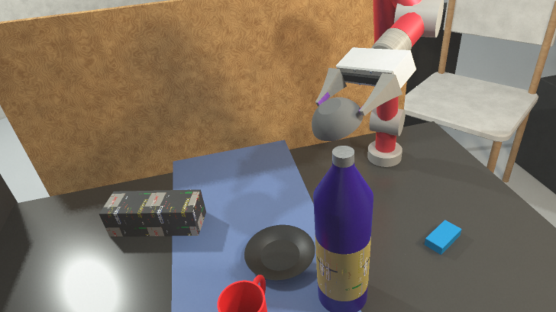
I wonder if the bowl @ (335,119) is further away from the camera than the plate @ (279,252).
no
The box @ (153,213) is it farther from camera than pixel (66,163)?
no
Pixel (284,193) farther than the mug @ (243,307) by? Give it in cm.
27.5
